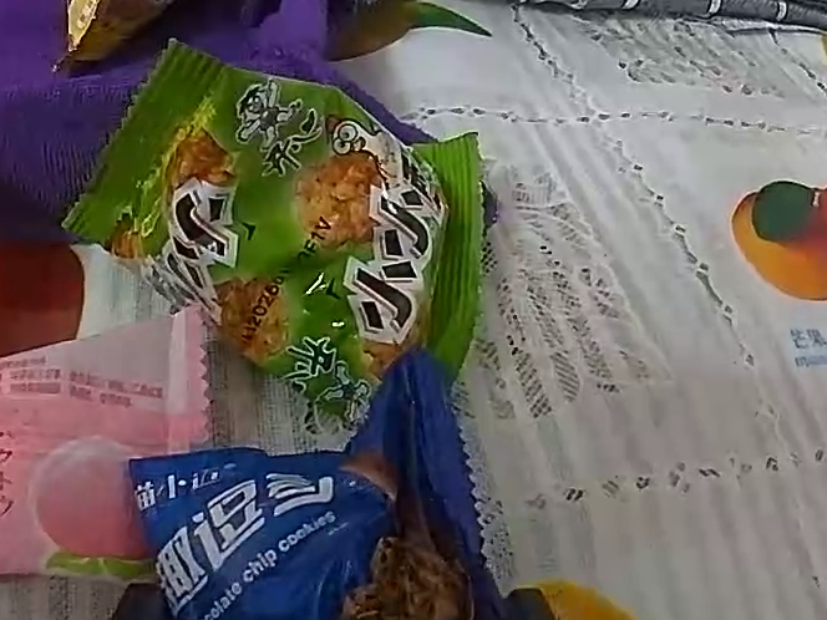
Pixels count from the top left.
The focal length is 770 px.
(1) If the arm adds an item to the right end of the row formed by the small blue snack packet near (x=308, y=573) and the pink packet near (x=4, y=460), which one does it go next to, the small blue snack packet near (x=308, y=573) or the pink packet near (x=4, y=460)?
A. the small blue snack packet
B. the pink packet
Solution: A
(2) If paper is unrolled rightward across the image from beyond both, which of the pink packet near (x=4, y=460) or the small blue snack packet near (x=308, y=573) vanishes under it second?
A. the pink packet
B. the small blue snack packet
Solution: B
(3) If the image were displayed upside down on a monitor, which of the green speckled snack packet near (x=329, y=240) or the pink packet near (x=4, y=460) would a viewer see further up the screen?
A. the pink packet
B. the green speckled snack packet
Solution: A
